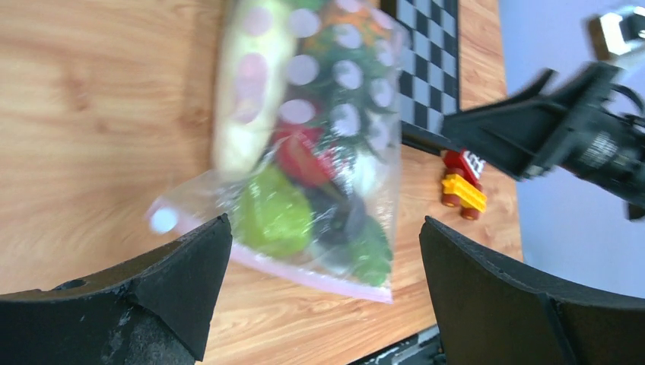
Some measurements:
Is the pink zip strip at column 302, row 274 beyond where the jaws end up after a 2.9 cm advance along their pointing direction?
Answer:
yep
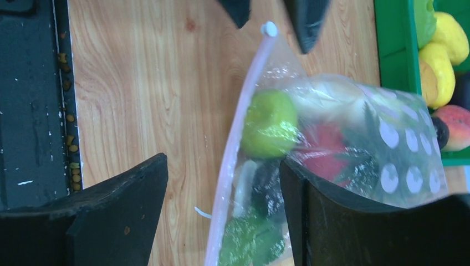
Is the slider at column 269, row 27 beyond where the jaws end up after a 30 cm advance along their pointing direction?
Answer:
nope
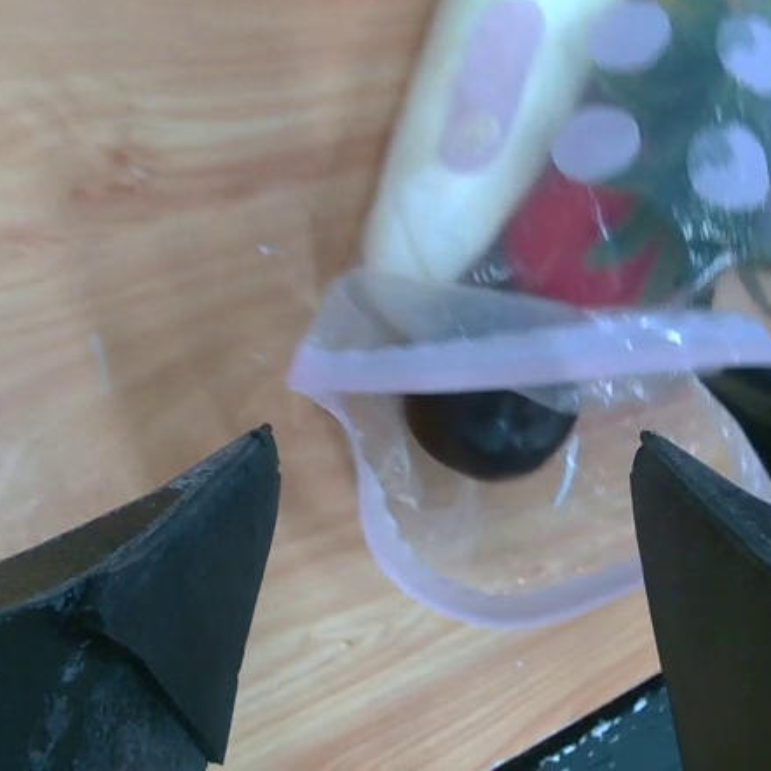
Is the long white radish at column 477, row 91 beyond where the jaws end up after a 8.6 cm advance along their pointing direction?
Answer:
yep
